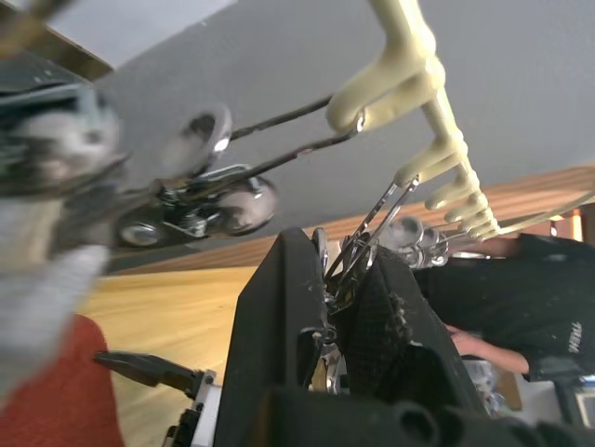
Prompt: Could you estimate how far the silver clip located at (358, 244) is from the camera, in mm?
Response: I'd say 85 mm.

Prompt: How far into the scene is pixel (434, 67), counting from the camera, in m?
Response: Roughly 0.083 m.

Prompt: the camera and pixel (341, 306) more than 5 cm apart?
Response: Yep.

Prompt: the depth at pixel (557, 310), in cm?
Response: Depth: 97.0 cm.

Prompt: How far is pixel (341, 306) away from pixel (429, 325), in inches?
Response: My estimate is 0.9 in.

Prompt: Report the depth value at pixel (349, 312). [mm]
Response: 81 mm from the camera.

